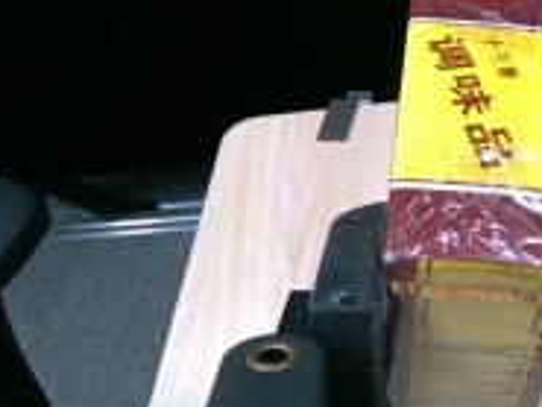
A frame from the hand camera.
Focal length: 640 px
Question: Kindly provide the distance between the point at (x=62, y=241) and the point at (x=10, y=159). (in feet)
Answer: 0.8 feet.

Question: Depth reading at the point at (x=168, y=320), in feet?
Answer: 4.0 feet.

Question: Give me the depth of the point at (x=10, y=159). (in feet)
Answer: 4.1 feet.

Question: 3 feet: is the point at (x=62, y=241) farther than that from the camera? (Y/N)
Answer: Y.

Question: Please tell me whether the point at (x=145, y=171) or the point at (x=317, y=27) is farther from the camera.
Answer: The point at (x=145, y=171).

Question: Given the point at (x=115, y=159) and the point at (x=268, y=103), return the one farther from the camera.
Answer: The point at (x=115, y=159).

